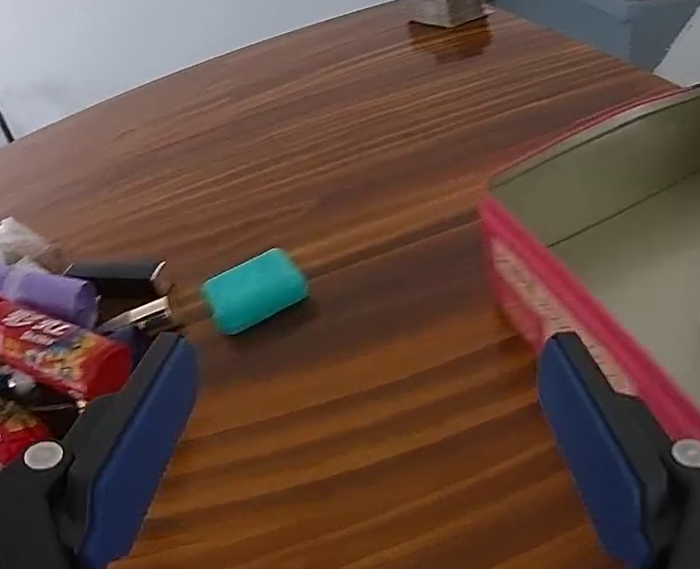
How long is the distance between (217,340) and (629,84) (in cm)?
35.7

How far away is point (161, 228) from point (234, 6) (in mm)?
1639

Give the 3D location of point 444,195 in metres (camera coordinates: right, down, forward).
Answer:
(0.057, -0.053, 0.337)

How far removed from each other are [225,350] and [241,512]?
96 mm

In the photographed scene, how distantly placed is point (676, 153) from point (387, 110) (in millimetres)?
253

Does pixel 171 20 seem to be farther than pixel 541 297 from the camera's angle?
Yes

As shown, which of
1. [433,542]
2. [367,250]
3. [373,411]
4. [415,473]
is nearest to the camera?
[433,542]

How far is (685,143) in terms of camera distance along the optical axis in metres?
0.262

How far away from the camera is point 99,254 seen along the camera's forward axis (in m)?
0.396

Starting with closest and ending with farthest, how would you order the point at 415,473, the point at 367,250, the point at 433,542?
the point at 433,542, the point at 415,473, the point at 367,250

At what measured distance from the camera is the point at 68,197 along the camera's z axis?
1.651 ft

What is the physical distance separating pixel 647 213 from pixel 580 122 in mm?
123

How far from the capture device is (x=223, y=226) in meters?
0.379

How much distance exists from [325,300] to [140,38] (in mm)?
1846

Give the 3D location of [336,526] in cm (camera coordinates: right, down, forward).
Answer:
(-0.5, 8.9, 19.3)

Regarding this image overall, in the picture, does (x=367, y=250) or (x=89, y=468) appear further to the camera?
(x=367, y=250)

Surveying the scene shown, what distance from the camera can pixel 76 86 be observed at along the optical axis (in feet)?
5.950

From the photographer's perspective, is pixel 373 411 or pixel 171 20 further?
pixel 171 20

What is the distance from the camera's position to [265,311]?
28.5 centimetres

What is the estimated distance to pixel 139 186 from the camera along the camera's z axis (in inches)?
18.63

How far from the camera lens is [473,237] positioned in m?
0.298

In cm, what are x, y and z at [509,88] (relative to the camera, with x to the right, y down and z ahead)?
(13.2, -15.9, 43.0)

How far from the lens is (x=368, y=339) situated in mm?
263
